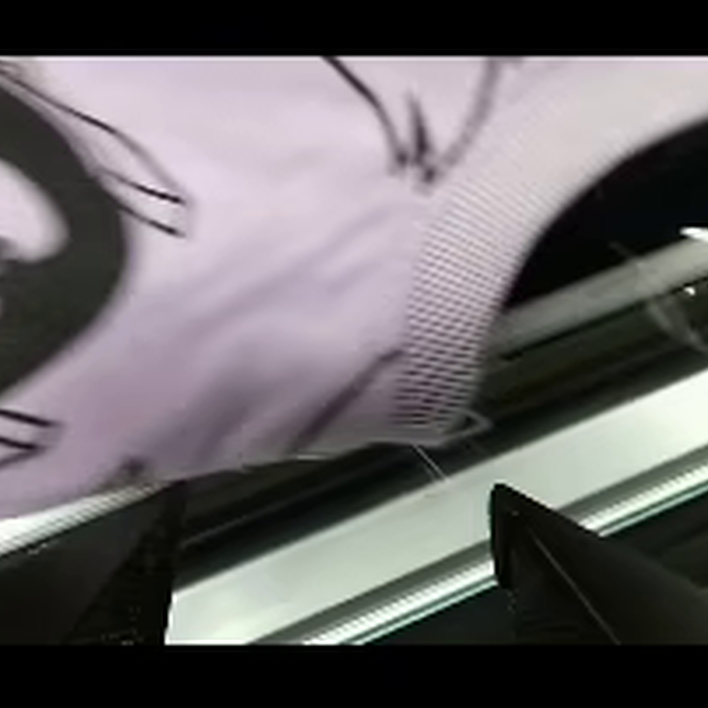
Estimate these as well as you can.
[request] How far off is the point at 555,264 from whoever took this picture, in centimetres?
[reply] approx. 24 cm
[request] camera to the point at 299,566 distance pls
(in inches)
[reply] approx. 9 in
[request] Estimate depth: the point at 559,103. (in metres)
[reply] approx. 0.22 m
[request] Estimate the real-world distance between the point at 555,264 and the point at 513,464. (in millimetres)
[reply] approx. 60 mm
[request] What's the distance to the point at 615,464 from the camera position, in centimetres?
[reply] approx. 26 cm
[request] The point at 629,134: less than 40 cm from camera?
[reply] yes
